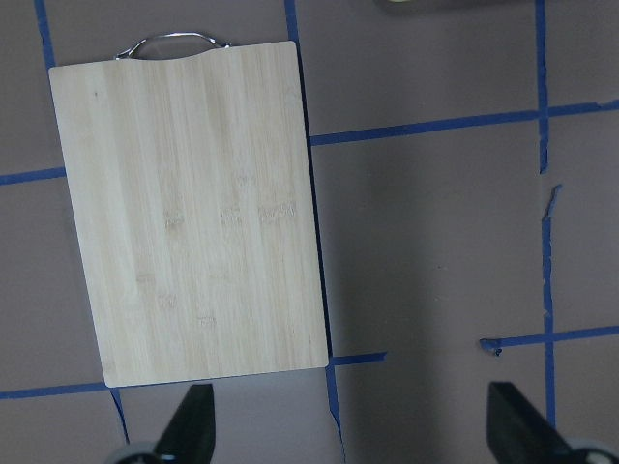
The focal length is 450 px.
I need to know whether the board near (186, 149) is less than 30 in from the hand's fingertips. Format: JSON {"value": true}
